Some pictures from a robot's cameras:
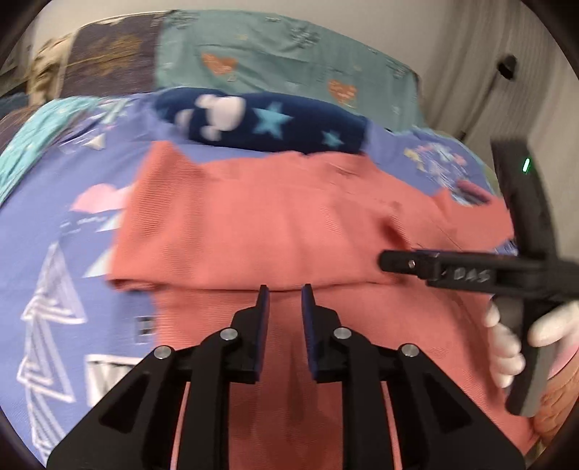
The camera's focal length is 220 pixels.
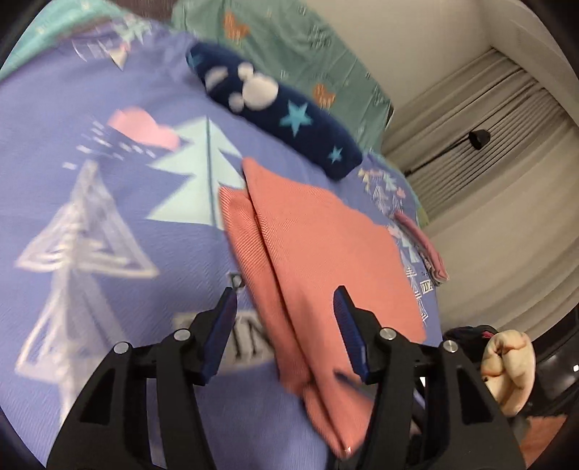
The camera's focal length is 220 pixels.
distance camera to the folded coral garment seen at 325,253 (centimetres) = 22.5
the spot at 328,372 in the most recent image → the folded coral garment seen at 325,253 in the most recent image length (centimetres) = 12.3
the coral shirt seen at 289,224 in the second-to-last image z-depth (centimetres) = 19.7
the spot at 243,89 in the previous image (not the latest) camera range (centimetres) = 75.6
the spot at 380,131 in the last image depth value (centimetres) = 121.9
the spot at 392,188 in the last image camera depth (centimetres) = 95.1
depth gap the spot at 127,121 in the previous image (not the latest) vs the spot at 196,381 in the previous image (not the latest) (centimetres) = 28.5
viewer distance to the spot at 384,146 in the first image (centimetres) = 66.3
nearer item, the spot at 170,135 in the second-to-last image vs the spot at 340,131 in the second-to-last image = spot at 340,131 in the second-to-last image
